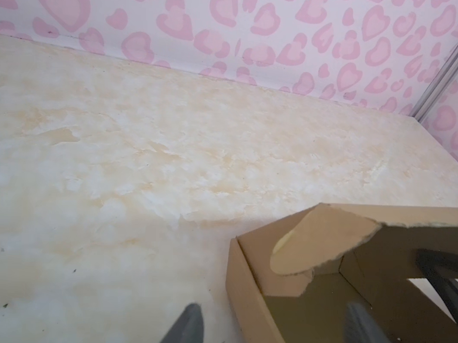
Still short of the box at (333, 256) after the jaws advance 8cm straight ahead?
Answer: No.
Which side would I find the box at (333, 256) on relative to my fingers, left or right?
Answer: Right, that's it.
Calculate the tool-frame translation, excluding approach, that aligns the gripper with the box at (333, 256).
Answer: Move the gripper 3.5cm right and 3.2cm down.
